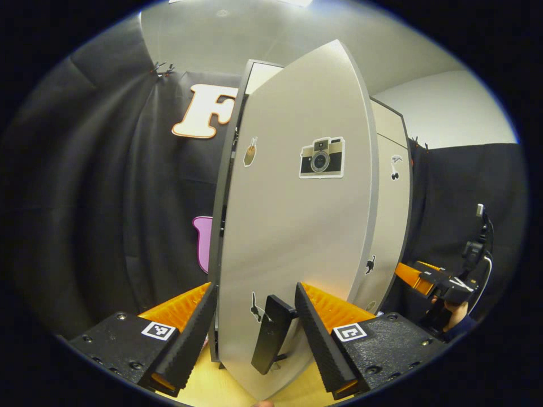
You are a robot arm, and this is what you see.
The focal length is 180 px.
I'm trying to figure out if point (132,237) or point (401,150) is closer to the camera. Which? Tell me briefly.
Point (401,150), I think.
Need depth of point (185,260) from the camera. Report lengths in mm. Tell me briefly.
Maybe 644 mm.
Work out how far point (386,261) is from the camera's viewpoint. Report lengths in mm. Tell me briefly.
Estimated at 409 mm.
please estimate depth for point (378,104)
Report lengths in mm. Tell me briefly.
Estimated at 417 mm.
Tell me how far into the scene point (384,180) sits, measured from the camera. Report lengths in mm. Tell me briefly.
The depth is 395 mm.
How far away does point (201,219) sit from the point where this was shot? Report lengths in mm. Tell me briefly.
Roughly 649 mm.
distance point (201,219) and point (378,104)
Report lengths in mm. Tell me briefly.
~786 mm
